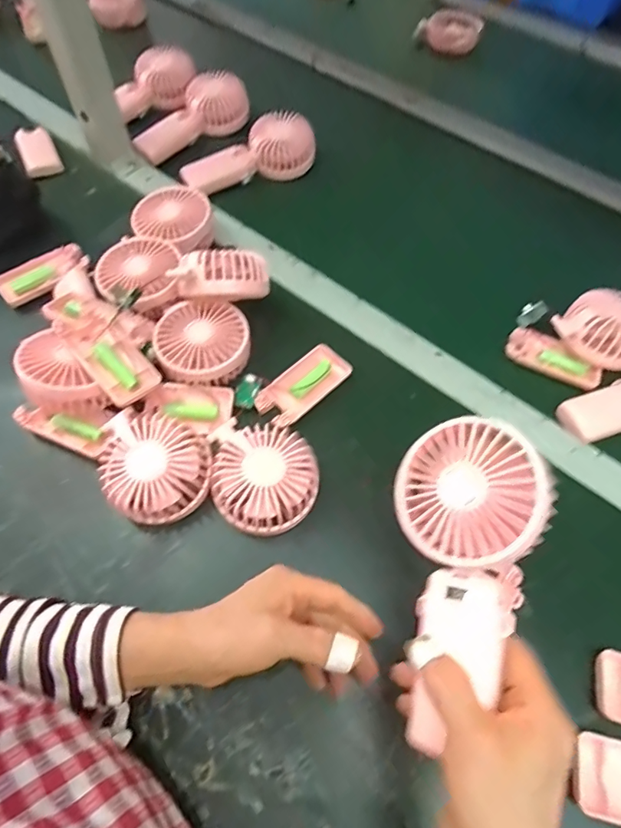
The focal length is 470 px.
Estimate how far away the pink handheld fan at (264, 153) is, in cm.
62.0
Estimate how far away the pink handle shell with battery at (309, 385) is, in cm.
45.5
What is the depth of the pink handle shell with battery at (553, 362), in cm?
50.1
